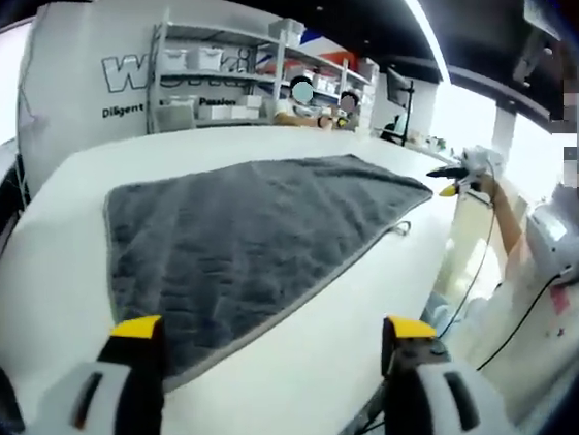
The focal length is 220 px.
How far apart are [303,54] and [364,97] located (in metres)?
2.399

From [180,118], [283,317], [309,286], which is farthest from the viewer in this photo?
[180,118]

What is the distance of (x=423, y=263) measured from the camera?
0.238 metres

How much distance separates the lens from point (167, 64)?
1480 mm

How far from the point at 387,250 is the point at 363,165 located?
39.0cm

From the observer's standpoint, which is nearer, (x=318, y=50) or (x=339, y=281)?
(x=339, y=281)

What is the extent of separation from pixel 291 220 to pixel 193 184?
17.4cm

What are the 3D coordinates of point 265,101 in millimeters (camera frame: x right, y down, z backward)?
(-303, -1529, -2574)

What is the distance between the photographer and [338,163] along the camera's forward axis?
55.6 cm

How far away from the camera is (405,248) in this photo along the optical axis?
0.868 ft

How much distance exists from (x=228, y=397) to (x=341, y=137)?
1.350 metres

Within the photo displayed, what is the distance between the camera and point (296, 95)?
5.726ft

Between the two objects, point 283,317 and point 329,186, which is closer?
point 283,317

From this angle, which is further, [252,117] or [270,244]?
[252,117]

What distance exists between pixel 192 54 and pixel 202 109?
708 mm

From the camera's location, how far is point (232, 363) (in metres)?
0.117

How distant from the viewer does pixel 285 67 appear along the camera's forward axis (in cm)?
299.0

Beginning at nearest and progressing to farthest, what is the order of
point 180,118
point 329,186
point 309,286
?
point 309,286 < point 329,186 < point 180,118

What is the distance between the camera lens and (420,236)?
0.301m

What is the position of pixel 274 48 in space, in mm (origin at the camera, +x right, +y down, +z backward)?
(-193, -2369, -2353)

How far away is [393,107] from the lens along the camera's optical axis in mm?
4754

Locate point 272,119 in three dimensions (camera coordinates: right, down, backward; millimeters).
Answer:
(-138, -850, -1746)

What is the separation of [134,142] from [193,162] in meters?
0.531
